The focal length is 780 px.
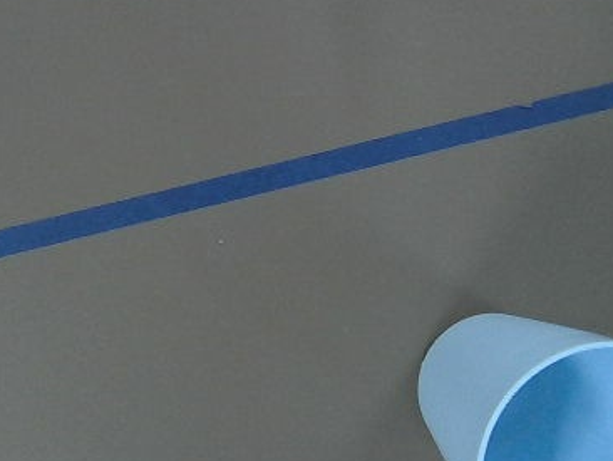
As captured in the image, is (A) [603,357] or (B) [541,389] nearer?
(A) [603,357]

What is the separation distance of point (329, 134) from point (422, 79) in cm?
4.2

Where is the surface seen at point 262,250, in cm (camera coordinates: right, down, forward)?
(-1.7, 0.8, 29.8)

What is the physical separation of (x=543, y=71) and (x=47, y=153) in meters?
0.19

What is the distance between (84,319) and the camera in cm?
28.8

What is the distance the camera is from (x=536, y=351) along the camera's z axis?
0.797ft

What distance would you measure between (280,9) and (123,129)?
74 mm

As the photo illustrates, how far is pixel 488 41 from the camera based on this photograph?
0.30 m

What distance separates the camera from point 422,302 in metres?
0.31

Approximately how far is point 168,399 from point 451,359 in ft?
0.35

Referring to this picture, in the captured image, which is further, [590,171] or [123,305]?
[590,171]

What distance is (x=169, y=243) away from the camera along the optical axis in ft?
0.95

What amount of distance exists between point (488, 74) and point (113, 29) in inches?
5.69

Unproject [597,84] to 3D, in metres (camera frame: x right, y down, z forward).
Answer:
(0.114, -0.058, 0.316)

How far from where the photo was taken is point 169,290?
0.960ft

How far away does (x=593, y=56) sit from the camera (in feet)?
1.03

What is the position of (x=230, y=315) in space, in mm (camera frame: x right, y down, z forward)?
(-29, 33, 298)

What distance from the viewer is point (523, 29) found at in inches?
12.10

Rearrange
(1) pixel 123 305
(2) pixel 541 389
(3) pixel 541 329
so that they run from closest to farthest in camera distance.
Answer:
1. (3) pixel 541 329
2. (1) pixel 123 305
3. (2) pixel 541 389

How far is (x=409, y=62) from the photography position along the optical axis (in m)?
0.30

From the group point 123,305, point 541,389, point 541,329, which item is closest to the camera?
point 541,329

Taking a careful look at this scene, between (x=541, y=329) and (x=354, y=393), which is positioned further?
(x=354, y=393)
